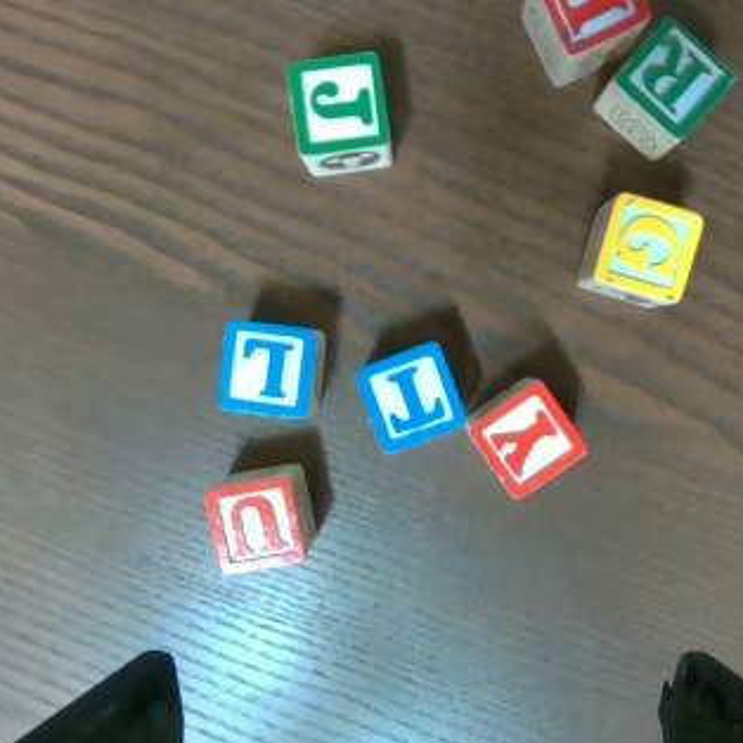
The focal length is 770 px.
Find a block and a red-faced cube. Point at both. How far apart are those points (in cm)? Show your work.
Block: at (334, 84), depth: about 24.7 cm
Red-faced cube: at (261, 500), depth: about 26.1 cm
Gap across the image: about 13.8 cm
Depth gap = 26.1 - 24.7 = 1.4 cm
Distance = sqrt(gap across the image^2 + depth gap^2) = sqrt(13.8^2 + 1.4^2) = 13.9 cm
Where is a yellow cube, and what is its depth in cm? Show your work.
Position in the image: (644, 233)
Opposite edges: (592, 236), (692, 267)
Span in the image = sqrt((692 - 592)^2 + (267 - 236)^2) = 105 px
True span: about 3.4 cm
Depth = focal length * true span / span in the image = 770 * 3.4 / 105 = 24.9 cm
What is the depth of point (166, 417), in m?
0.289
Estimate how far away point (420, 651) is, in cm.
29.7
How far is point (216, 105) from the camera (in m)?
0.277
